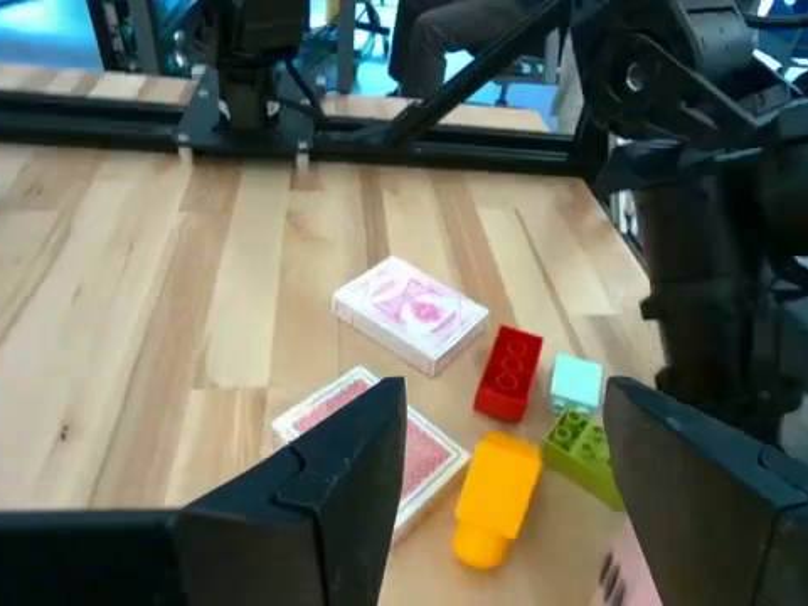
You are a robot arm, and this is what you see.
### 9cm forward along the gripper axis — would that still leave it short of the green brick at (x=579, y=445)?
Yes

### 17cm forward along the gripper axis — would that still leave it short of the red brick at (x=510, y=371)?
Yes

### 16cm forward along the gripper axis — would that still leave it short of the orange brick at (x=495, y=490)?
No

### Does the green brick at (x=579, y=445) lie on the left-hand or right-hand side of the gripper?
Right

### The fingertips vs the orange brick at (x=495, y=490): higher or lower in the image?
Higher

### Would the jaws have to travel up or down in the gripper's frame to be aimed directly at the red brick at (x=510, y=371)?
Down

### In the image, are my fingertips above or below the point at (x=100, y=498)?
Above

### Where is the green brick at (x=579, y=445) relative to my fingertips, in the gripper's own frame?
5.6cm right, 12.7cm down, 17.4cm forward

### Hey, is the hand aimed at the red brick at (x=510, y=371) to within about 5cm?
No

